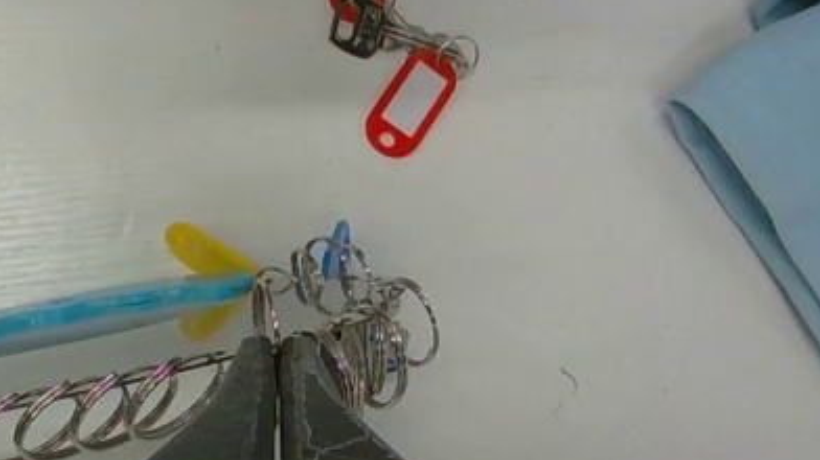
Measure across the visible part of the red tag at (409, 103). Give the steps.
True size ≈ 2.1 cm
Edges: (388, 89), (435, 120)
Apparent size = √((435 − 388)² + (120 − 89)²) = 56 px
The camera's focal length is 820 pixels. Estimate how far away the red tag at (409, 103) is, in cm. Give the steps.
Distance from the camera = focal length × true size / apparent size = 820 × 2.1 / 56 = 30.8 cm
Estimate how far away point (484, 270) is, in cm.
30.3
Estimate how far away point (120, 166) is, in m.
0.28
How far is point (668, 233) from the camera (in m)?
0.33
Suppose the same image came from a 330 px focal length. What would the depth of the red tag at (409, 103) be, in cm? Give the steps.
Distance from the camera = focal length × true size / apparent size = 330 × 2.1 / 56 = 12.4 cm
